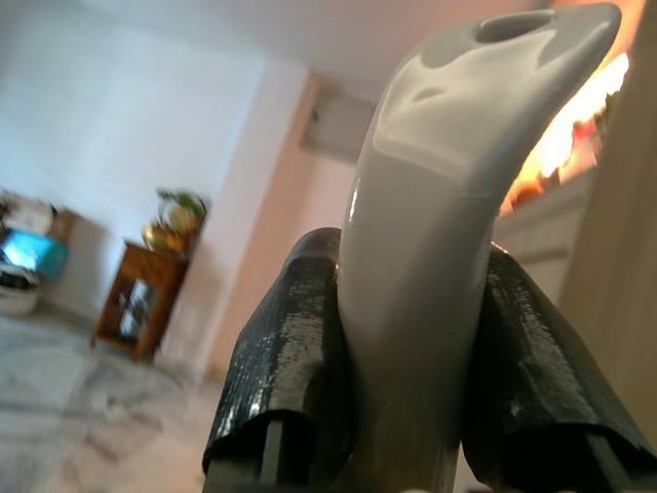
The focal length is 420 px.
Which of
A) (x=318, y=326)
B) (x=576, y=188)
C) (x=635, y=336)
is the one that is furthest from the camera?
(x=576, y=188)

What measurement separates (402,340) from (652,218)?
0.98 m

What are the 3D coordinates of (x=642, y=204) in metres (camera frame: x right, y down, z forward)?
(0.626, -0.069, 0.825)

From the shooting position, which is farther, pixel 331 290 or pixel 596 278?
pixel 596 278

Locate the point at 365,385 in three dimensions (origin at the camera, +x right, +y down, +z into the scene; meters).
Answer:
(0.006, 0.022, 0.061)

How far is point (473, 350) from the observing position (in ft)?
0.20

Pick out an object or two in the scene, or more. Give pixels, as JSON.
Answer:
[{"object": "dustpan", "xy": [441, 204]}]

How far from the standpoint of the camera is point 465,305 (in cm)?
5.7

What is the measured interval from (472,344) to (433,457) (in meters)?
0.02

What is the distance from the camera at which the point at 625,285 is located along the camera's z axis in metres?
0.79

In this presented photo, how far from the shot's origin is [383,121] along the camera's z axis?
0.06m

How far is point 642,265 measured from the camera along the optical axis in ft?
2.60

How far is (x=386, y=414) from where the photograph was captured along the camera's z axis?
0.204ft

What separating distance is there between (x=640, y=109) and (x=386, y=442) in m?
1.09

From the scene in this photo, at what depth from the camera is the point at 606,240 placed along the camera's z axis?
82.2cm

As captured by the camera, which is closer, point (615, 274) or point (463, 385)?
point (463, 385)

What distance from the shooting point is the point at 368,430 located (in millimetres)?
64
